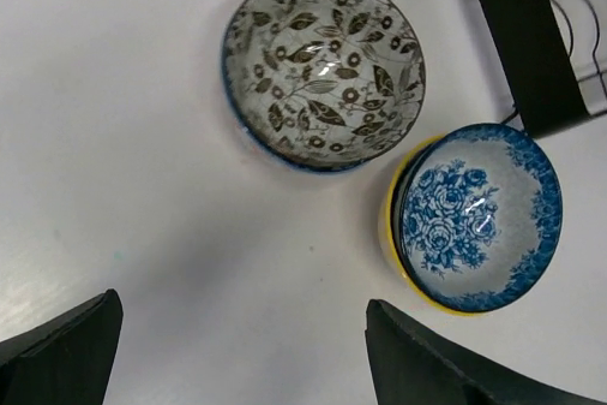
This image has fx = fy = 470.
Give the horizontal offset in the image from the fingertips to the dish rack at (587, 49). Use cm. Positive means left.
-28.9
How much more forward travel do the fingers need to be level with the dark floral bowl at (325, 67), in cm?
21.1
How far apart are the fingertips and the blue-and-white bowl at (476, 227), in cm?
25.6
if the hand moves 20cm straight ahead, does it still fall short of the dish rack
Yes.
